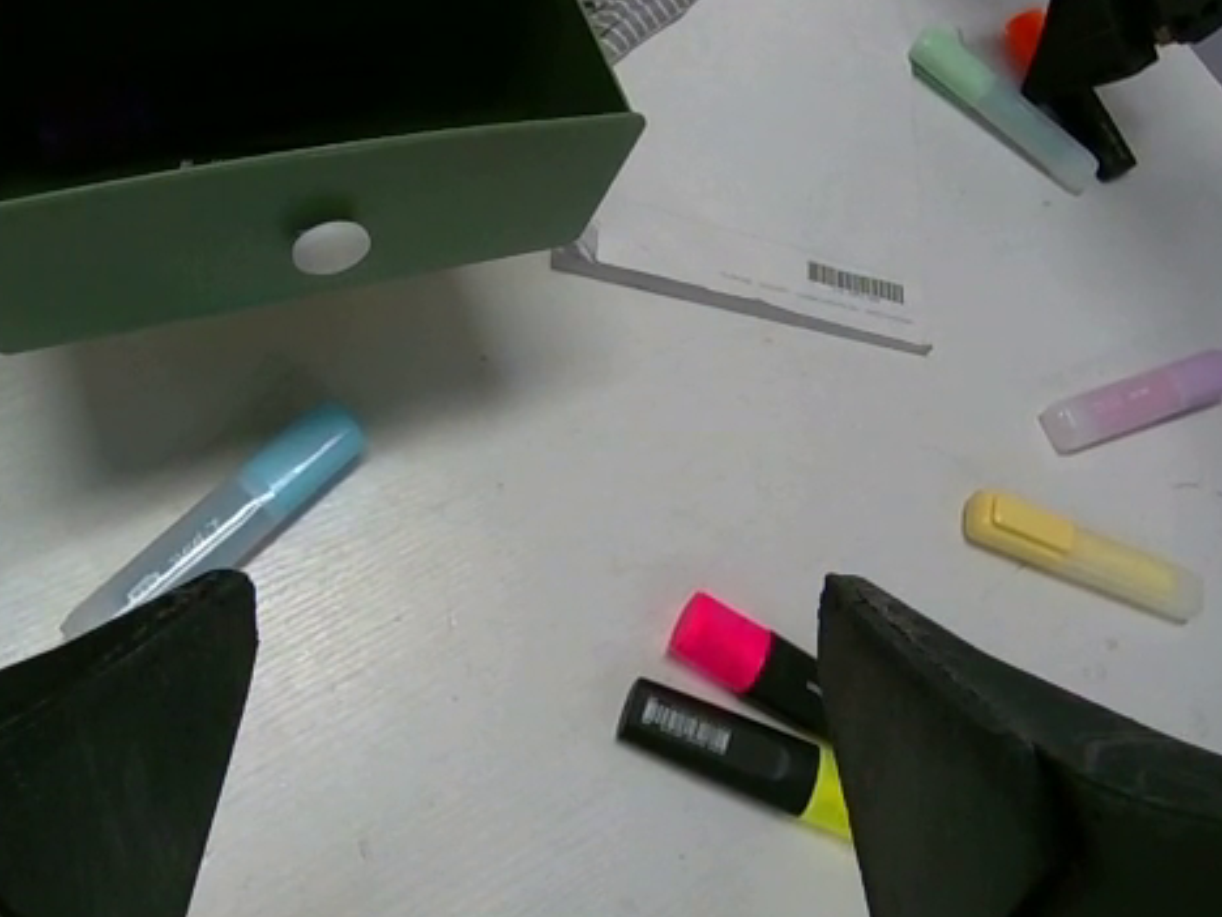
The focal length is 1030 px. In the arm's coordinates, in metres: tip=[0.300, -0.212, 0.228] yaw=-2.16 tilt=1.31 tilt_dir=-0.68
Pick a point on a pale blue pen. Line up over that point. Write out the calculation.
Pale blue pen: pixel (293, 471)
Spot straight below the gripper: (355, 782)
Gap right in the image ≈ -0.031 m
Gap up in the image ≈ 0.101 m
Image right, in the arm's axes = (cos(yaw), sin(yaw)) = (cos(-2.16), sin(-2.16)) = (-0.556, -0.831)
Image up, in the arm's axes = (-sin(yaw), cos(yaw)) = (0.831, -0.556)
Move = gap right · image right + gap up · image up = -0.031 · (-0.556, -0.831) + 0.101 · (0.831, -0.556) = (0.101, -0.030) m
Target = tip + move = (0.300, -0.212) + (0.101, -0.030) = (0.401, -0.242) m
Length of the move = √(0.101² + (-0.030)²) = 0.105 m
Lined up already (within 0.02 m)? 0.105 ≥ 0.02, so no
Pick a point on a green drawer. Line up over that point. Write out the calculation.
Green drawer: pixel (131, 126)
Spot straight below the gripper: (355, 782)
Gap right in the image ≈ -0.091 m
Gap up in the image ≈ 0.172 m
Image right, in the arm's axes = (cos(yaw), sin(yaw)) = (cos(-2.16), sin(-2.16)) = (-0.556, -0.831)
Image up, in the arm's axes = (-sin(yaw), cos(yaw)) = (0.831, -0.556)
Move = gap right · image right + gap up · image up = -0.091 · (-0.556, -0.831) + 0.172 · (0.831, -0.556) = (0.194, -0.020) m
Target = tip + move = (0.300, -0.212) + (0.194, -0.020) = (0.494, -0.232) m
Length of the move = √(0.194² + (-0.020)²) = 0.195 m
Lined up already (within 0.02 m)? 0.195 ≥ 0.02, so no
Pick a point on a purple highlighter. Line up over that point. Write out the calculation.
Purple highlighter: pixel (1118, 408)
Spot straight below the gripper: (355, 782)
Gap right in the image ≈ 0.338 m
Gap up in the image ≈ 0.180 m
Image right, in the arm's axes = (cos(yaw), sin(yaw)) = (cos(-2.16), sin(-2.16)) = (-0.556, -0.831)
Image up, in the arm's axes = (-sin(yaw), cos(yaw)) = (0.831, -0.556)
Move = gap right · image right + gap up · image up = 0.338 · (-0.556, -0.831) + 0.180 · (0.831, -0.556) = (-0.038, -0.381) m
Target = tip + move = (0.300, -0.212) + (-0.038, -0.381) = (0.262, -0.593) m
Length of the move = √((-0.038)² + (-0.381)²) = 0.383 m
Lined up already (within 0.02 m)? 0.383 ≥ 0.02, so no
